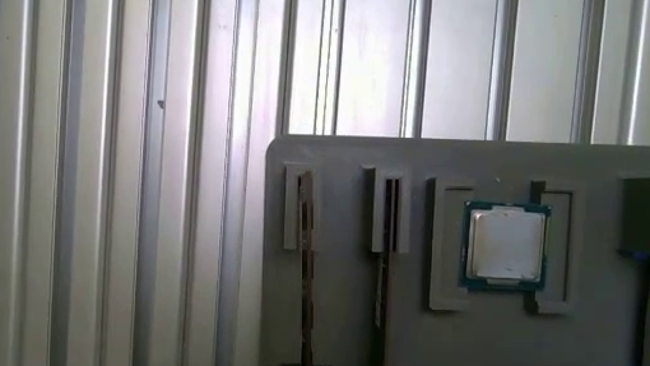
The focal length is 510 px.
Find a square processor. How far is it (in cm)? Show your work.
Location: (505, 235)
Edges: (502, 289), (507, 205)
Size in pixels = √((507 − 502)² + (289 − 205)²) = 84 px
Physical size ≈ 3.6 cm
Depth = focal length × physical size ÷ size in pixels = 510 × 3.6 ÷ 84 = 21.9 cm
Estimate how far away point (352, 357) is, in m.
0.228
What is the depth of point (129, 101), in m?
0.232
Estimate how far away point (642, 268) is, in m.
0.224
